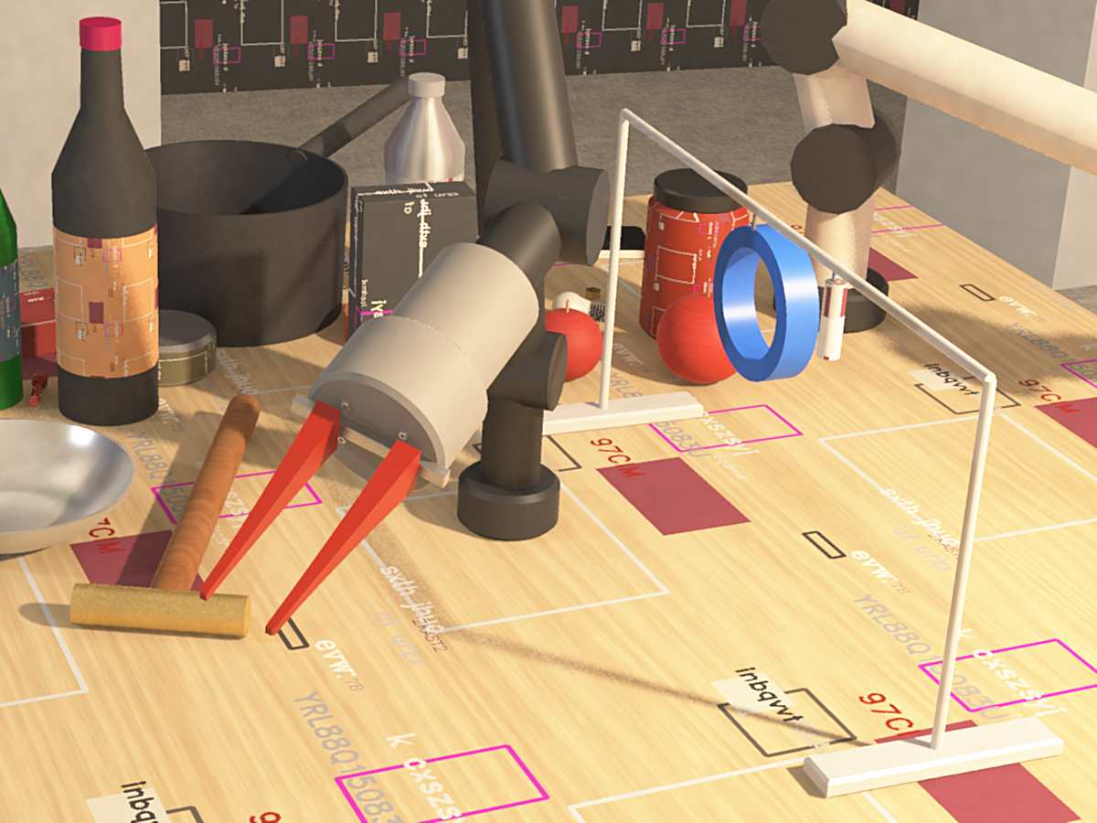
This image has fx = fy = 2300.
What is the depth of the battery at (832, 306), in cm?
148.7
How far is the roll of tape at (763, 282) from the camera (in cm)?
151.9
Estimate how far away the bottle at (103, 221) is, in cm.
167.5
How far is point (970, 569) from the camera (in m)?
1.602
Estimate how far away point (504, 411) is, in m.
1.573
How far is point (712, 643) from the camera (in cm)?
148.6
